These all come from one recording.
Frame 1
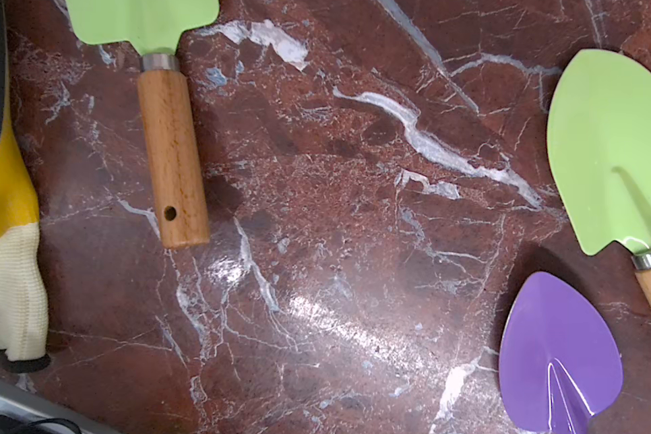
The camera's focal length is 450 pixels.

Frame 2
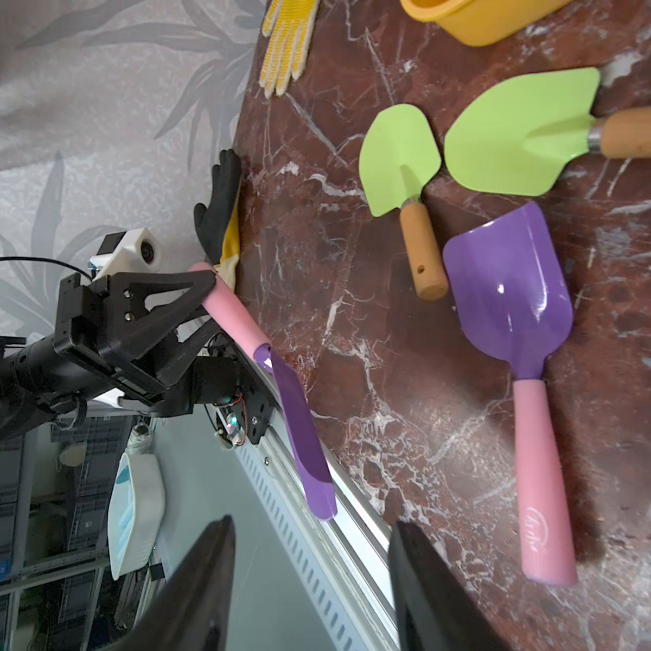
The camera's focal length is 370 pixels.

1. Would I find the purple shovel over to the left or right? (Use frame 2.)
right
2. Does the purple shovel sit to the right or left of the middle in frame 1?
right
